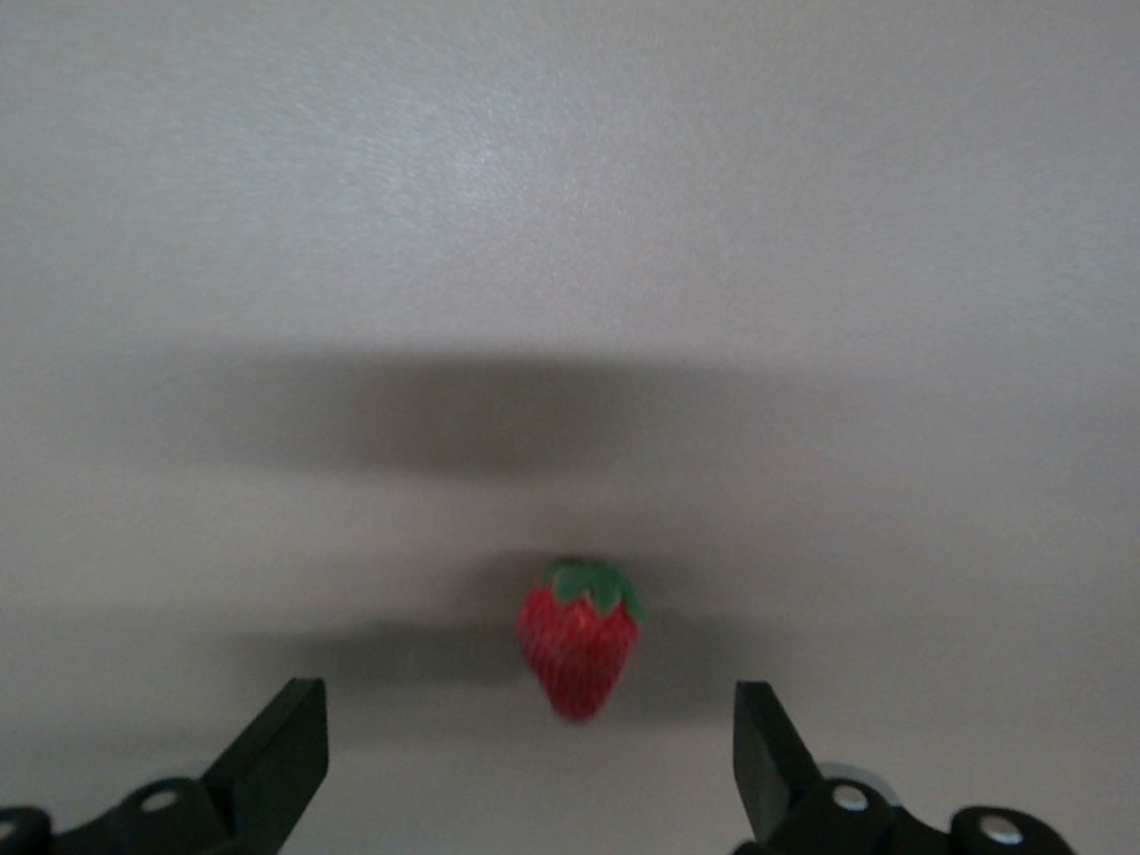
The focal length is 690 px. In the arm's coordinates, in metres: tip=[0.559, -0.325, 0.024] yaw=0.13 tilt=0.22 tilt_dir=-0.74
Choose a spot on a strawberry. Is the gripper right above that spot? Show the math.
Strawberry: at (579, 622)
Going straight down, the gripper lands at: (527, 661)
Error right in the picture ≈ 0.014 m
Error up in the picture ≈ 0.012 m
Picture right, in the arm's axes = (cos(yaw), sin(yaw)) = (cos(0.13), sin(0.13)) = (0.992, 0.130)
Picture up, in the arm's axes = (-sin(yaw), cos(yaw)) = (-0.130, 0.992)
Move = error right * picture right + error up * picture up = 0.014 * (0.992, 0.130) + 0.012 * (-0.130, 0.992) = (0.012, 0.014) m
New position = tip + move = (0.559, -0.325) + (0.012, 0.014) = (0.571, -0.311) m
Length of the move = sqrt(0.012^2 + 0.014^2) = 0.018 m
Lined up (within 0.02 m)? 0.018 < 0.02, so yes
